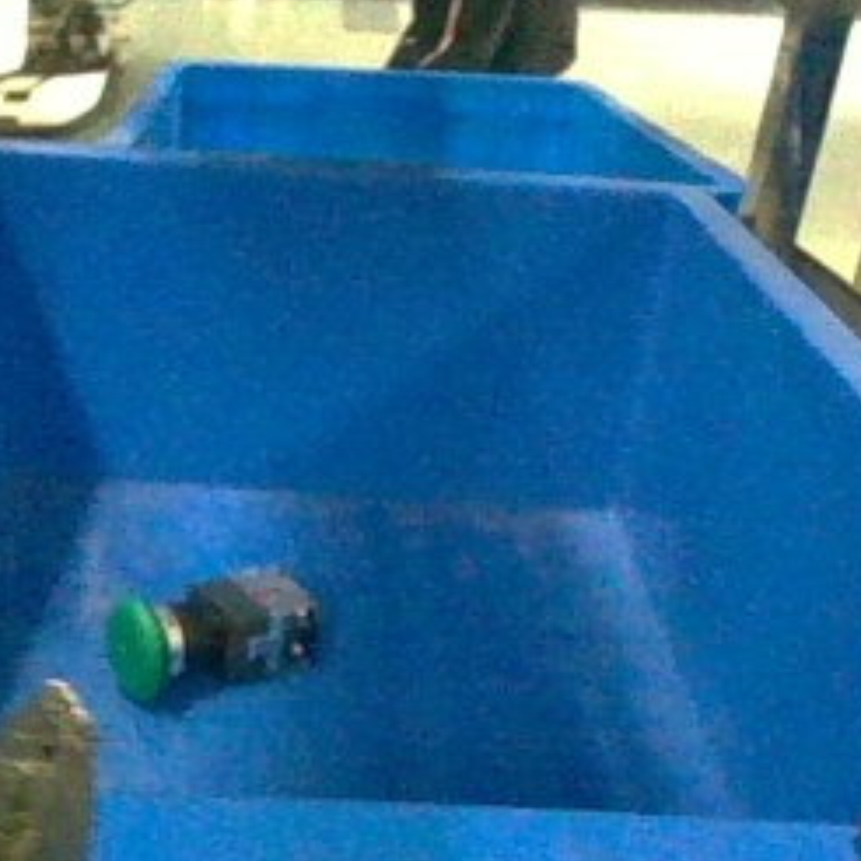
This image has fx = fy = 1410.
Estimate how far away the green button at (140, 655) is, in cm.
55.8
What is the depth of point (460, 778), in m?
0.52
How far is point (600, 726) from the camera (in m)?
0.55
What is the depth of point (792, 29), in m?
1.01
